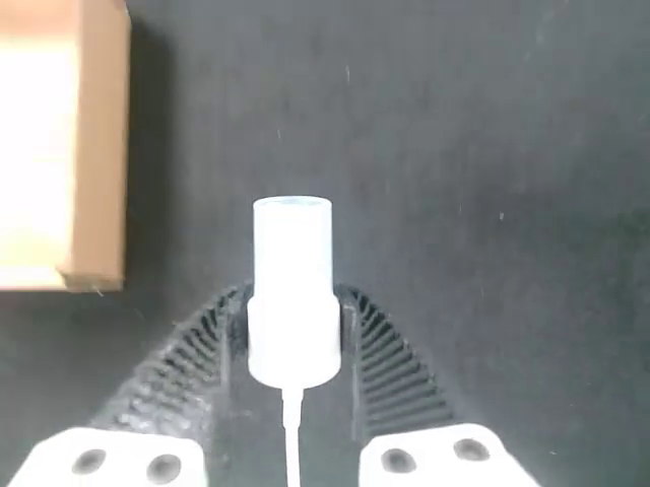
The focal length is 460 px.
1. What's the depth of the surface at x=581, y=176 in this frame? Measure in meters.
0.241 m.
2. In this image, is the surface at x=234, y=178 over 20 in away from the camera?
Nope.
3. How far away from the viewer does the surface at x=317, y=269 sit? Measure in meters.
0.114 m.
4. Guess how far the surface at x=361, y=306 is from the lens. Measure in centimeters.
11.9 cm.
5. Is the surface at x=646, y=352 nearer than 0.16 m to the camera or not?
Nope.
